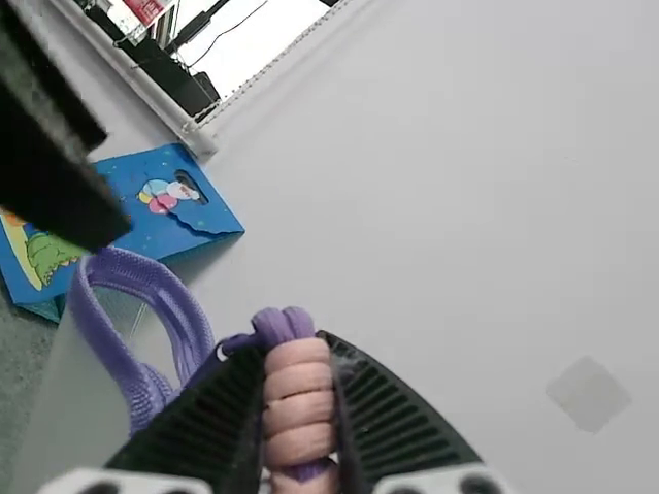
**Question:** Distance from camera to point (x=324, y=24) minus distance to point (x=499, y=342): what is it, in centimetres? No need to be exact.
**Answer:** Around 23 cm

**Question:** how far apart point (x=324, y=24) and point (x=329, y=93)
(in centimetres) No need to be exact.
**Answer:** Around 13 cm

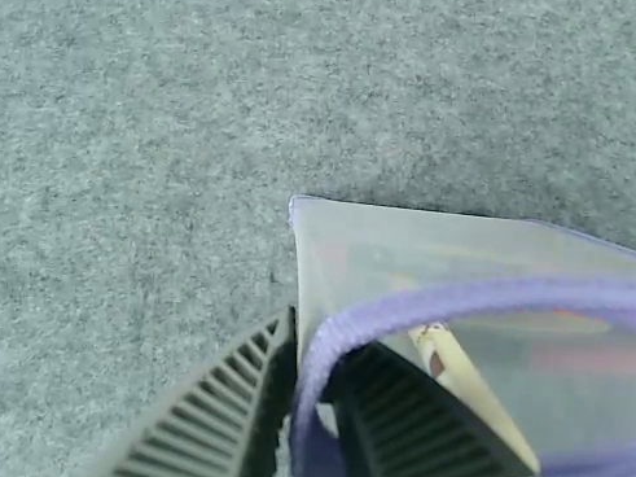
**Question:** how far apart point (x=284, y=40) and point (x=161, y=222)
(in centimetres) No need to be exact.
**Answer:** Around 13 cm

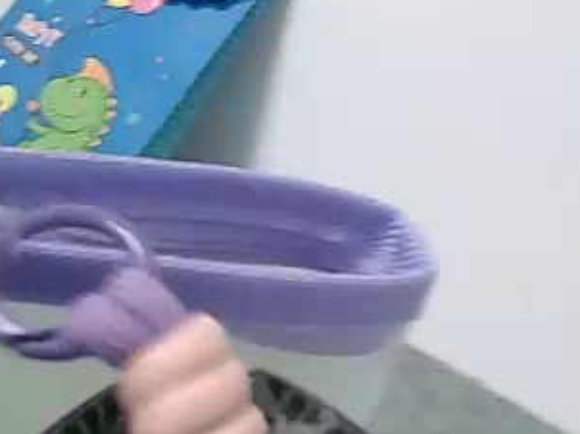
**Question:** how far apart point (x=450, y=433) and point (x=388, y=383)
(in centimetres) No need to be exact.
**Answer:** Around 5 cm

